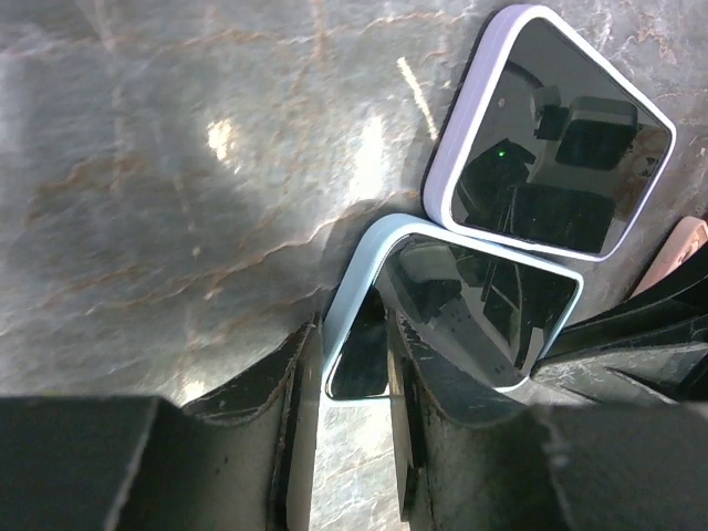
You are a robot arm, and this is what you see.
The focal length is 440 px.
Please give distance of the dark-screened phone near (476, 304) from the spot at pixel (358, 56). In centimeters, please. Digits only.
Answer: 11.1
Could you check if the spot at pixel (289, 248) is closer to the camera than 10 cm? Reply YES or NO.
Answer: NO
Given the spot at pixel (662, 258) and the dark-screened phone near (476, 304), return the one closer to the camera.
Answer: dark-screened phone near (476, 304)
